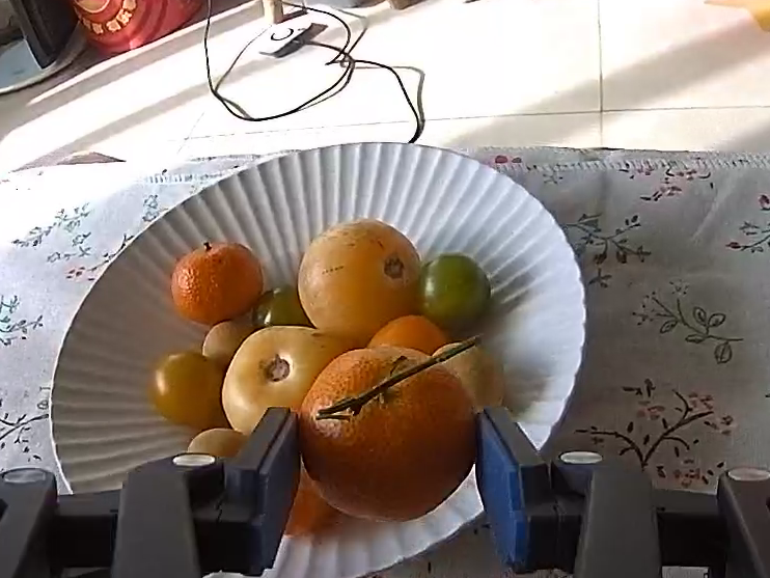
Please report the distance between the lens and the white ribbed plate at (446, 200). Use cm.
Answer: 32.2 centimetres
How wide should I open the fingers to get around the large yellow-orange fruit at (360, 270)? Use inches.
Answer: 1.8 inches
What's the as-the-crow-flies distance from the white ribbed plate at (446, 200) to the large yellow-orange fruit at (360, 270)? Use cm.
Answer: 6.2 centimetres
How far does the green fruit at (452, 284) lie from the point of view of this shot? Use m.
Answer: 0.275 metres
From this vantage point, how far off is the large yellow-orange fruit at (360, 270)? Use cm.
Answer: 27.8 centimetres
